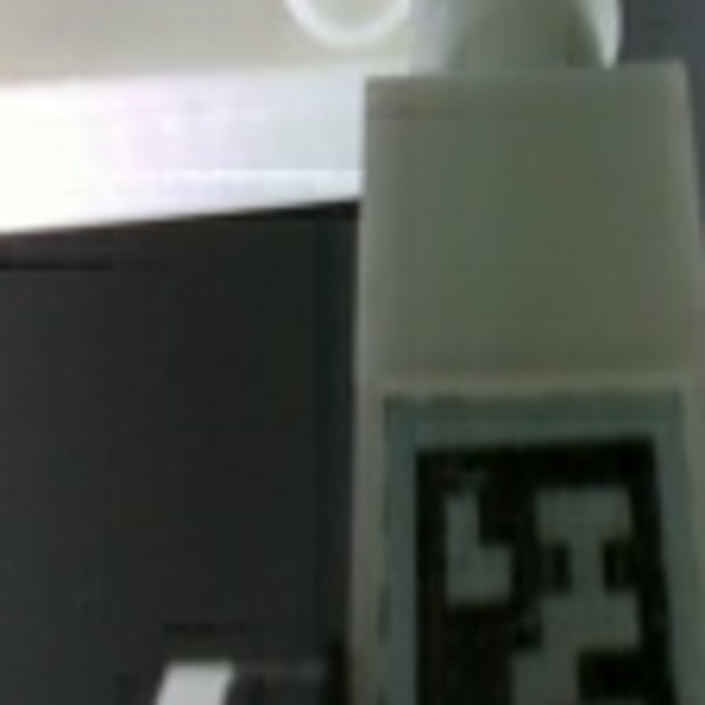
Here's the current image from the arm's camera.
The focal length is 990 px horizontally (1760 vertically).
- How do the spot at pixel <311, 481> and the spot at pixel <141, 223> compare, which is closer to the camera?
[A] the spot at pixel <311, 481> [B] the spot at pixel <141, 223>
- [B]
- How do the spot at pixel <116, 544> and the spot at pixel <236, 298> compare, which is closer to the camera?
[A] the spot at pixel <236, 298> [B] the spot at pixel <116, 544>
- [A]
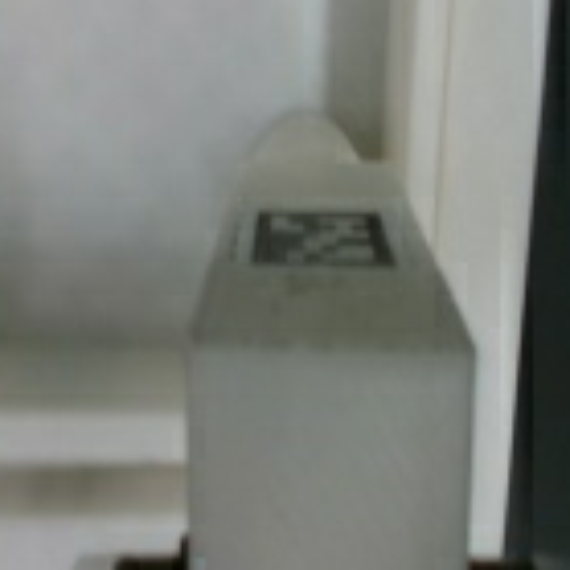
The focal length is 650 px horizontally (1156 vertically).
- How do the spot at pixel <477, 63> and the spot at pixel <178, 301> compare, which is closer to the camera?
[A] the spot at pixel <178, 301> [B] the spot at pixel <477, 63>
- [B]
